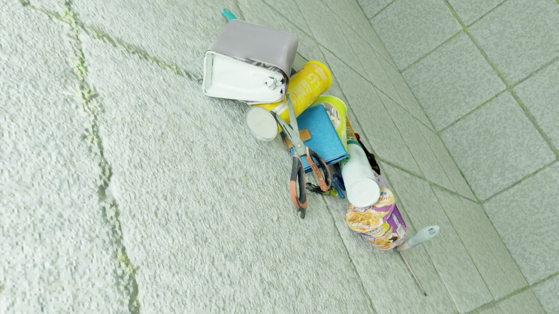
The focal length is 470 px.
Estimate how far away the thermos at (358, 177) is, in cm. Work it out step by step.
Edges: (350, 139), (367, 207)
Actual span parallel to the image plane ≈ 15.2 cm
Apparent span = √((367 - 350)² + (207 - 139)²) = 70 px
Distance = focal length × actual span / apparent span = 470 × 15.2 / 70 = 102.1 cm
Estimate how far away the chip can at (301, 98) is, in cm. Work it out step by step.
Edges: (252, 134), (326, 66)
Actual span parallel to the image plane ≈ 19.2 cm
Apparent span = √((326 - 252)² + (134 - 66)²) = 100 px
Distance = focal length × actual span / apparent span = 470 × 19.2 / 100 = 90.2 cm
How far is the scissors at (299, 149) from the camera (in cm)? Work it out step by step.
Edges: (285, 96), (307, 205)
Actual span parallel to the image plane ≈ 19.8 cm
Apparent span = √((307 - 285)² + (205 - 96)²) = 111 px
Distance = focal length × actual span / apparent span = 470 × 19.8 / 111 = 83.8 cm
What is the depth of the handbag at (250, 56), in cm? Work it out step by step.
Edges: (205, 53), (290, 75)
Actual span parallel to the image plane ≈ 16.0 cm
Apparent span = √((290 - 205)² + (75 - 53)²) = 88 px
Distance = focal length × actual span / apparent span = 470 × 16.0 / 88 = 85.5 cm
